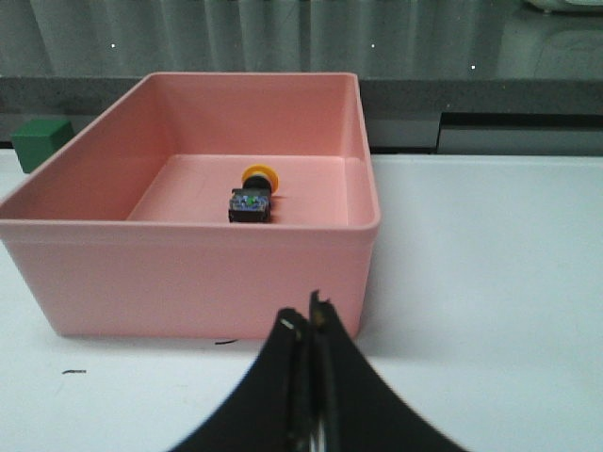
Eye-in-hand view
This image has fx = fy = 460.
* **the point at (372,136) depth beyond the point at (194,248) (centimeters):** 31.1
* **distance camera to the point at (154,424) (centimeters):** 27.7
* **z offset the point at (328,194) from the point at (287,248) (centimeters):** 22.2
